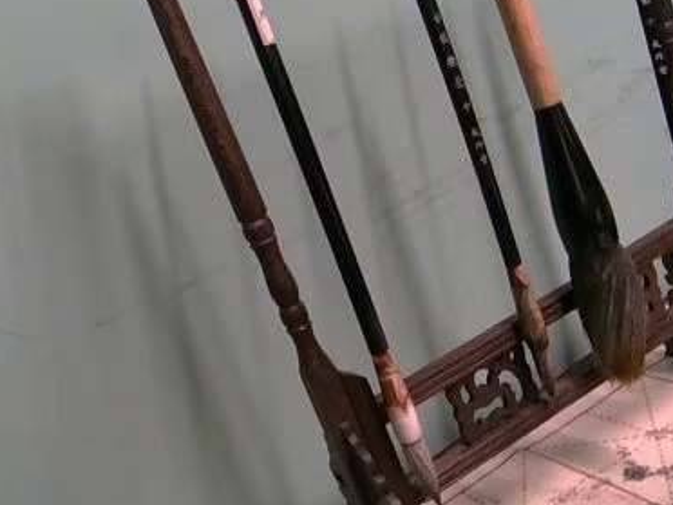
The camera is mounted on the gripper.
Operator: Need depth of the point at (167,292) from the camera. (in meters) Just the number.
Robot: 0.360
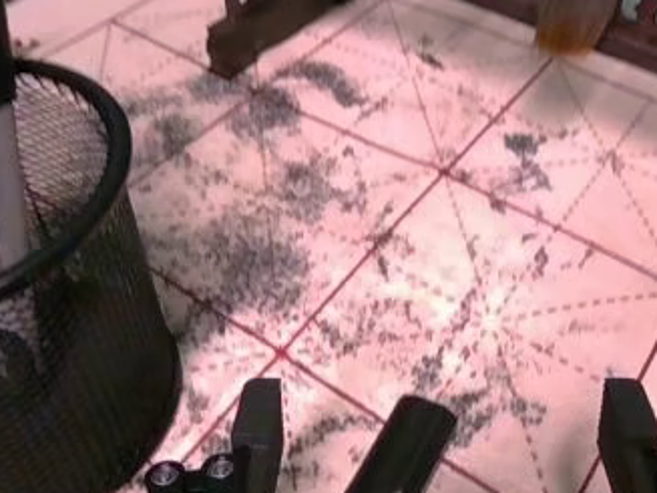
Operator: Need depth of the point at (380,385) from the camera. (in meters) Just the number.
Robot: 0.258
